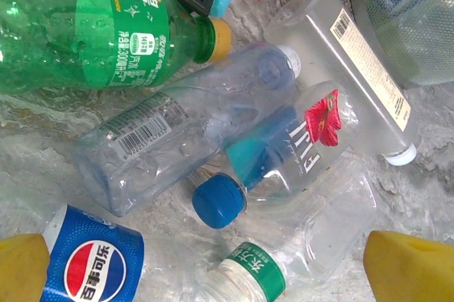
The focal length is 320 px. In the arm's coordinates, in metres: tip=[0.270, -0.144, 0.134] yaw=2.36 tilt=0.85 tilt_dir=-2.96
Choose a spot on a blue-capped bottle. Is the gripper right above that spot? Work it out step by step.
Blue-capped bottle: pixel (277, 159)
Spot straight below the gripper: (121, 231)
Error right in the picture ≈ 0.100 m
Error up in the picture ≈ 0.041 m
Picture right, in the arm's axes = (cos(yaw), sin(yaw)) = (cos(2.36), sin(2.36)) = (-0.710, 0.704)
Picture up, in the arm's axes = (-sin(yaw), cos(yaw)) = (-0.704, -0.710)
Move = error right × picture right + error up × picture up = 0.100 × (-0.710, 0.704) + 0.041 × (-0.704, -0.710) = (-0.100, 0.041) m
Goal = tip + move = (0.270, -0.144) + (-0.100, 0.041) = (0.170, -0.103) m
Length of the move = √((-0.100)² + 0.041²) = 0.108 m
Lined up (within 0.02 m)? 0.108 ≥ 0.02, so no
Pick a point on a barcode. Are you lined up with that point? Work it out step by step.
Barcode: pixel (135, 141)
Spot straight below the gripper: (121, 231)
Error right in the picture ≈ 0.003 m
Error up in the picture ≈ 0.044 m
Picture right, in the arm's axes = (cos(yaw), sin(yaw)) = (cos(2.36), sin(2.36)) = (-0.710, 0.704)
Picture up, in the arm's axes = (-sin(yaw), cos(yaw)) = (-0.704, -0.710)
Move = error right × picture right + error up × picture up = 0.003 × (-0.710, 0.704) + 0.044 × (-0.704, -0.710) = (-0.033, -0.029) m
Goal = tip + move = (0.270, -0.144) + (-0.033, -0.029) = (0.237, -0.173) m
Length of the move = √((-0.033)² + (-0.029)²) = 0.044 m
Lined up (within 0.02 m)? 0.044 ≥ 0.02, so no
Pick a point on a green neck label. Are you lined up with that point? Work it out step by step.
Green neck label: pixel (248, 255)
Spot straight below the gripper: (121, 231)
Error right in the picture ≈ 0.088 m
Error up in the picture ≈ -0.019 m
Picture right, in the arm's axes = (cos(yaw), sin(yaw)) = (cos(2.36), sin(2.36)) = (-0.710, 0.704)
Picture up, in the arm's axes = (-sin(yaw), cos(yaw)) = (-0.704, -0.710)
Move = error right × picture right + error up × picture up = 0.088 × (-0.710, 0.704) + (-0.019) × (-0.704, -0.710) = (-0.049, 0.075) m
Goal = tip + move = (0.270, -0.144) + (-0.049, 0.075) = (0.221, -0.069) m
Length of the move = √((-0.049)² + 0.075²) = 0.090 m
Lined up (within 0.02 m)? 0.090 ≥ 0.02, so no
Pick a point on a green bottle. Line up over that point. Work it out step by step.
Green bottle: pixel (28, 30)
Spot straight below the gripper: (121, 231)
Error right in the picture ≈ -0.050 m
Error up in the picture ≈ 0.086 m
Picture right, in the arm's axes = (cos(yaw), sin(yaw)) = (cos(2.36), sin(2.36)) = (-0.710, 0.704)
Picture up, in the arm's axes = (-sin(yaw), cos(yaw)) = (-0.704, -0.710)
Move = error right × picture right + error up × picture up = -0.050 × (-0.710, 0.704) + 0.086 × (-0.704, -0.710) = (-0.025, -0.096) m
Goal = tip + move = (0.270, -0.144) + (-0.025, -0.096) = (0.245, -0.240) m
Length of the move = √((-0.025)² + (-0.096)²) = 0.099 m
Lined up before moving (within 0.02 m)? 0.099 ≥ 0.02, so no
